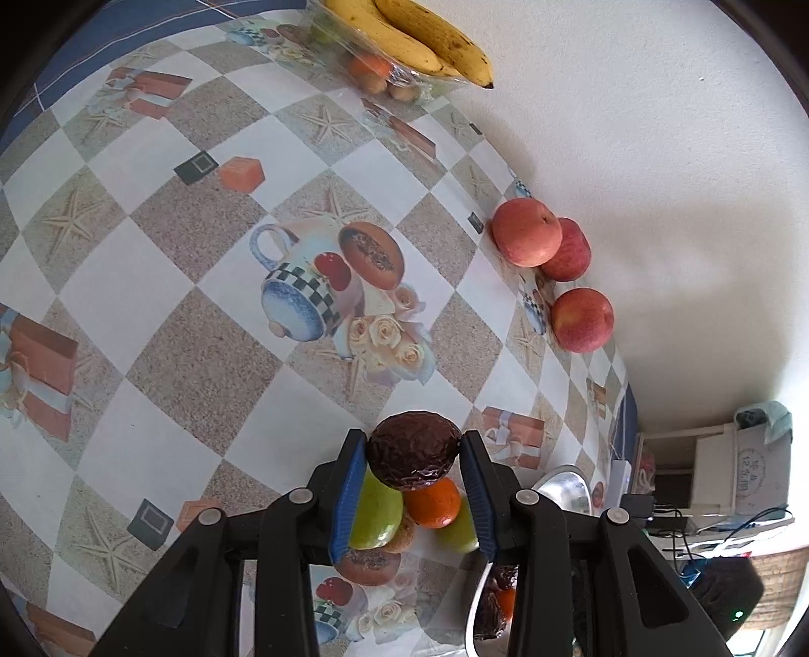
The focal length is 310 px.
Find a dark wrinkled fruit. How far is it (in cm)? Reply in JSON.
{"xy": [413, 450], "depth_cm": 10.9}
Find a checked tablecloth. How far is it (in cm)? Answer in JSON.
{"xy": [213, 349], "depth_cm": 13.6}
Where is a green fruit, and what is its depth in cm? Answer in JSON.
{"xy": [376, 515], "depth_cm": 14.1}
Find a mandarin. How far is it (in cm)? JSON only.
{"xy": [434, 503], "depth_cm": 17.8}
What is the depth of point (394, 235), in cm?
21.1
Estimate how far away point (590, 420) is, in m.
0.37
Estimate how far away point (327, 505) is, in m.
0.07
